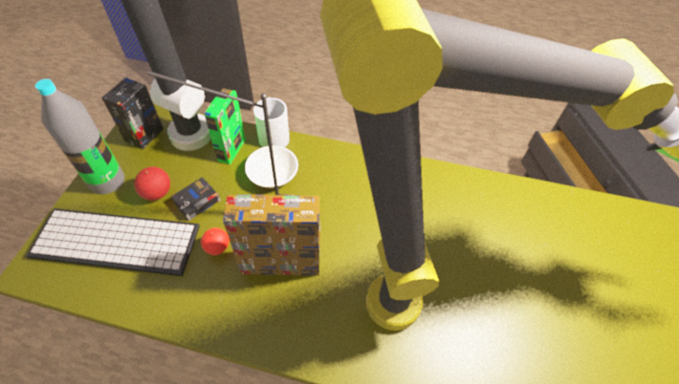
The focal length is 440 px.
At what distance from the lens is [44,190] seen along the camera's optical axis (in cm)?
211.5

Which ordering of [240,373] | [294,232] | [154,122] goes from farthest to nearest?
[240,373]
[154,122]
[294,232]

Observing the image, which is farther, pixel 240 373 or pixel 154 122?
pixel 240 373

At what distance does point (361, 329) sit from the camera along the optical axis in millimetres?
886

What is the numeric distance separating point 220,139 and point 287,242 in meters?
0.366

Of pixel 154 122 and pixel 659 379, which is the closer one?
pixel 659 379

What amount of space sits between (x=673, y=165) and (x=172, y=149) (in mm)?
2482

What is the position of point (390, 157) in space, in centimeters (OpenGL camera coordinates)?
(5.4, 3.7, -46.5)

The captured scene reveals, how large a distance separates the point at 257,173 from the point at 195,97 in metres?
0.239

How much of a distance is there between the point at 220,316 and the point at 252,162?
15.52 inches

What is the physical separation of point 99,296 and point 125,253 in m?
0.102

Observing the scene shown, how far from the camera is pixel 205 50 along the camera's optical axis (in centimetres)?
220.5

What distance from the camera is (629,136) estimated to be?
65.55 inches

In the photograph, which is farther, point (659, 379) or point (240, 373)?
point (240, 373)

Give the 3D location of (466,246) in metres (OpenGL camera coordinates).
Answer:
(0.288, -0.125, -1.007)

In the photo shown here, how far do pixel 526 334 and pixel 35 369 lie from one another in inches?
69.03

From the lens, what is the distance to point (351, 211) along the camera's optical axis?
1053 mm

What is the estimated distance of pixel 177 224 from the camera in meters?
0.995

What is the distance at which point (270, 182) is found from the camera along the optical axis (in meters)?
1.090

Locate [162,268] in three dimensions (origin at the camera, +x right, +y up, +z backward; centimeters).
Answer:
(-38.6, -16.7, -93.1)

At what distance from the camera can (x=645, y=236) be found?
1041 millimetres

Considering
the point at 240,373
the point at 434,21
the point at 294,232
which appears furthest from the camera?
the point at 240,373

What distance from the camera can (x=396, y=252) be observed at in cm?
66.2
